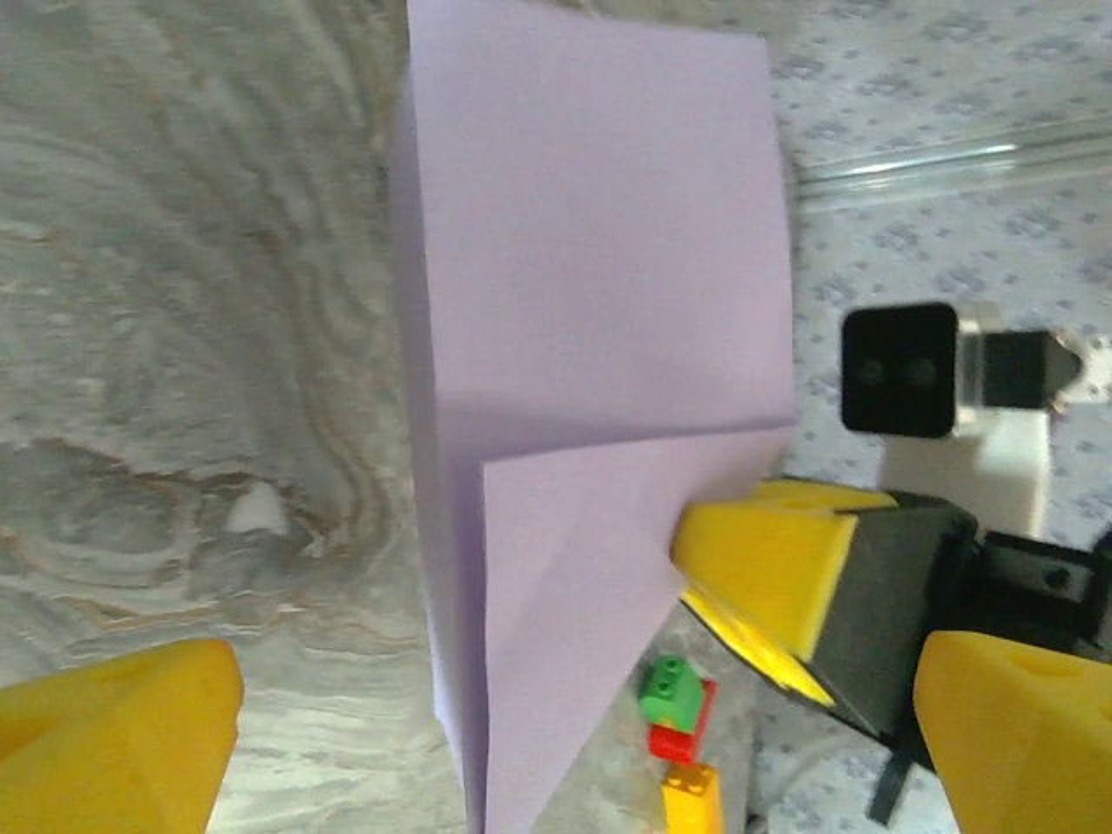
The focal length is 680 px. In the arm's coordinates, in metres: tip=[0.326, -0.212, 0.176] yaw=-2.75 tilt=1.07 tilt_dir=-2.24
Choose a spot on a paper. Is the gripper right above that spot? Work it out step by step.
Paper: at (588, 216)
Where the gripper would land: (61, 549)
Gap right in the picture ≈ 0.053 m
Gap up in the picture ≈ 0.080 m
Picture right, in the arm's axes = (cos(yaw), sin(yaw)) = (cos(-2.75), sin(-2.75)) = (-0.924, -0.382)
Picture up, in the arm's axes = (-sin(yaw), cos(yaw)) = (0.382, -0.924)
Move = gap right × picture right + gap up × picture up = 0.053 × (-0.924, -0.382) + 0.080 × (0.382, -0.924) = (-0.018, -0.094) m
Goal = tip + move = (0.326, -0.212) + (-0.018, -0.094) = (0.308, -0.306) m
Length of the move = √((-0.018)² + (-0.094)²) = 0.096 m
Lined up (within 0.02 m)? 0.096 ≥ 0.02, so no
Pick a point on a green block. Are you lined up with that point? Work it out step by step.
Green block: at (669, 699)
Where the gripper would land: (61, 549)
Gap right in the picture ≈ 0.337 m
Gap up in the picture ≈ -0.153 m
Picture right, in the arm's axes = (cos(yaw), sin(yaw)) = (cos(-2.75), sin(-2.75)) = (-0.924, -0.382)
Picture up, in the arm's axes = (-sin(yaw), cos(yaw)) = (0.382, -0.924)
Move = gap right × picture right + gap up × picture up = 0.337 × (-0.924, -0.382) + (-0.153) × (0.382, -0.924) = (-0.370, 0.013) m
Goal = tip + move = (0.326, -0.212) + (-0.370, 0.013) = (-0.044, -0.199) m
Length of the move = √((-0.370)² + 0.013²) = 0.370 m
Lined up (within 0.02 m)? 0.370 ≥ 0.02, so no
